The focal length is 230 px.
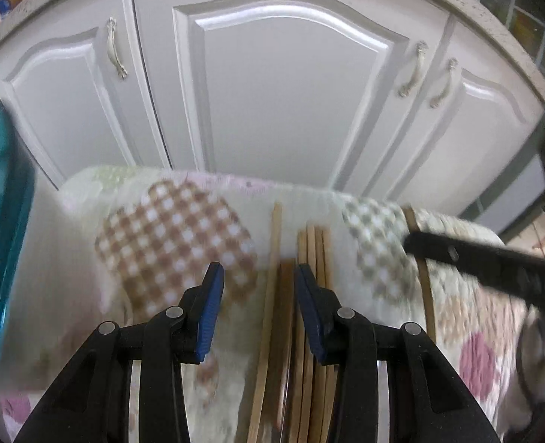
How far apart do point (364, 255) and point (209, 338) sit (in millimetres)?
131

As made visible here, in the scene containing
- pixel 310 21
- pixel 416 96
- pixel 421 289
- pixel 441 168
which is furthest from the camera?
pixel 441 168

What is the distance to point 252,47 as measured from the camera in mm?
244

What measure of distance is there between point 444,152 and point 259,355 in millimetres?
527

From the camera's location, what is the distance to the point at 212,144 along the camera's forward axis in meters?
0.401

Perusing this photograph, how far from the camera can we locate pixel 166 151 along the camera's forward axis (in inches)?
16.24

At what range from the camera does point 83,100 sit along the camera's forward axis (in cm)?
26.9

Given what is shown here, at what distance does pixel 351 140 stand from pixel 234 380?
40.7 centimetres

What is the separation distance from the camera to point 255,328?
5.31 inches

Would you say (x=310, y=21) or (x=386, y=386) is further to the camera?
(x=310, y=21)

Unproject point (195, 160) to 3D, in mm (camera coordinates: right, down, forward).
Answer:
(-155, -123, 434)

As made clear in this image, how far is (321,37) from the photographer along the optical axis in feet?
0.751

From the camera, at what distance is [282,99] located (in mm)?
321

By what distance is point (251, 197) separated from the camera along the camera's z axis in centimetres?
18.4

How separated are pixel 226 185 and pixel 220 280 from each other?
95mm

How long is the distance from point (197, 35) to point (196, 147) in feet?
0.722

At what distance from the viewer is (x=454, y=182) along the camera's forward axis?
47.5cm

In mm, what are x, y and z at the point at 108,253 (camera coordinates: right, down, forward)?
(-126, 26, 145)

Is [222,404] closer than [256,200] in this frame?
Yes

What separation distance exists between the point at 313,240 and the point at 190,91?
0.298 meters

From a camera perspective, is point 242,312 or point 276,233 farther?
point 276,233

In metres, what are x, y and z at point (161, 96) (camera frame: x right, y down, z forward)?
(-0.177, -0.201, 0.301)

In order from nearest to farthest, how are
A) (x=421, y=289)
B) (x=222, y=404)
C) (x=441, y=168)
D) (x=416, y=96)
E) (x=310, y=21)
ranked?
(x=222, y=404)
(x=421, y=289)
(x=310, y=21)
(x=416, y=96)
(x=441, y=168)
